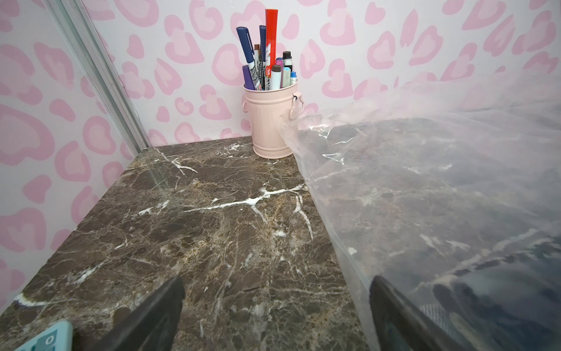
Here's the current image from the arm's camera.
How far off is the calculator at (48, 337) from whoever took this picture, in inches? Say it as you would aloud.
Six inches

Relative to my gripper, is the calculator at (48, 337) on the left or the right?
Left

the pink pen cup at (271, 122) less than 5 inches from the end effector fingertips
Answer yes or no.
No

